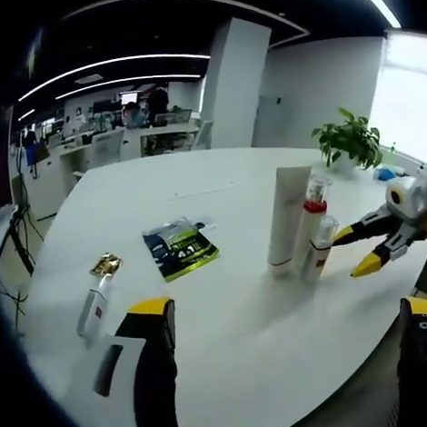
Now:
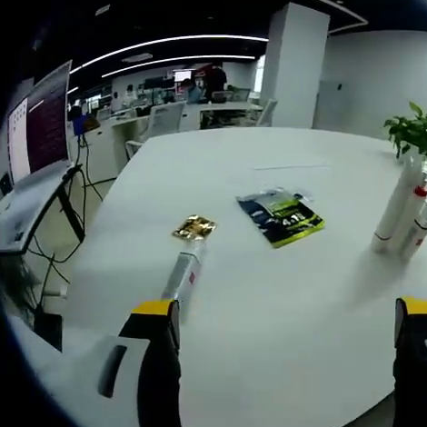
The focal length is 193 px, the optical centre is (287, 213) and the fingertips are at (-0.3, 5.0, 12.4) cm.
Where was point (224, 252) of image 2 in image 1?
[126, 287]
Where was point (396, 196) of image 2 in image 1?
[281, 217]
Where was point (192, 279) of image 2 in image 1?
[99, 313]
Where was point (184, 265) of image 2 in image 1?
[91, 301]
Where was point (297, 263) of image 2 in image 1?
[185, 295]
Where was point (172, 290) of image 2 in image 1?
[83, 324]
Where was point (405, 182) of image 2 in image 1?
[283, 201]
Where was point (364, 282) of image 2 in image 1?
[255, 311]
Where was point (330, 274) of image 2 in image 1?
[217, 306]
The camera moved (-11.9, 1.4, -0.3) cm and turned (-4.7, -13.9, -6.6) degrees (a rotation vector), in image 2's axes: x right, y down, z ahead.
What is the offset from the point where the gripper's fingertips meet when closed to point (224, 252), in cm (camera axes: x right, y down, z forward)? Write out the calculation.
Same point in image 1: (126, 287)
Lens distortion: too large to triangulate
Depth ~ 28.6 cm
Right of the camera ~ -9.8 cm
Down from the camera ~ 6.0 cm
From the fingertips = (right, down, depth) - fingertips = (-9.8, 6.0, 28.6) - (-0.3, 5.0, 12.4) = (-9.5, 1.0, 16.2) cm
Is that point where the fingertips would close? no
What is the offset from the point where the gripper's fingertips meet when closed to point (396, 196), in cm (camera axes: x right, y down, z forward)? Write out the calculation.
Same point in image 1: (281, 217)
Lens distortion: too large to triangulate
Depth ~ 26.1 cm
Right of the camera ~ 16.7 cm
Down from the camera ~ -2.6 cm
From the fingertips = (right, down, depth) - fingertips = (16.7, -2.6, 26.1) - (-0.3, 5.0, 12.4) = (17.0, -7.6, 13.7) cm
Is that point where the fingertips would close? no
